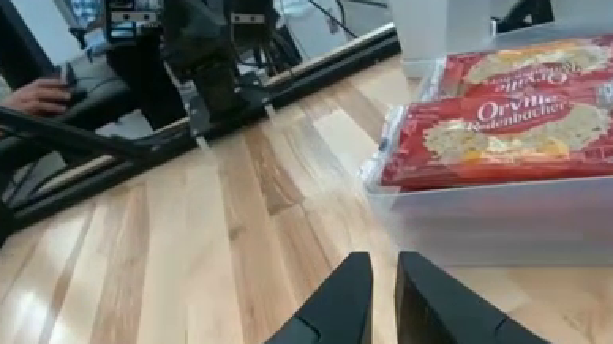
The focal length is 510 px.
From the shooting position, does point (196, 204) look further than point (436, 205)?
Yes

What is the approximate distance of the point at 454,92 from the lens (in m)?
0.416

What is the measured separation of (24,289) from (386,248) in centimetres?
42.6

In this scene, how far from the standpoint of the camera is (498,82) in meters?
0.398

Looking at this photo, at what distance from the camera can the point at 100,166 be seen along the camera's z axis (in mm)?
785

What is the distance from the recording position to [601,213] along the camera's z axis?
27.0cm

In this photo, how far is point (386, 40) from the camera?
796mm

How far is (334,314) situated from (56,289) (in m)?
0.552

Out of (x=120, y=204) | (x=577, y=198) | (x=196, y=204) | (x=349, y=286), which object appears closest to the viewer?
(x=349, y=286)

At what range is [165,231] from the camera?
561mm

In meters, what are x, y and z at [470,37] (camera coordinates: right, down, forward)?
(0.195, -0.160, 0.603)

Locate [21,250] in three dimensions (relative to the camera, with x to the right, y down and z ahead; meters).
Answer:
(-0.373, 0.103, 0.687)

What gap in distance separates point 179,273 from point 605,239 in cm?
35.1

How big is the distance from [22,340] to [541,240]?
1.510 ft

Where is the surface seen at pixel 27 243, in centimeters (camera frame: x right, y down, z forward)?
(-36.8, 9.6, 69.4)

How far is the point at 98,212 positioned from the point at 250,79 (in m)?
0.282

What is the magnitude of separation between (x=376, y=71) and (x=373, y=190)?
0.446 metres

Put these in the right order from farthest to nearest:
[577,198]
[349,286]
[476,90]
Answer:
1. [476,90]
2. [577,198]
3. [349,286]

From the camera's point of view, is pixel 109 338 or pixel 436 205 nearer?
pixel 436 205

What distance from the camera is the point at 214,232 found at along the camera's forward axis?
0.513 metres

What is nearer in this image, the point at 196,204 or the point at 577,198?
the point at 577,198

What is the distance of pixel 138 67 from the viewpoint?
3.355 feet

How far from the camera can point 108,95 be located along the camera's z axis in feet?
3.361
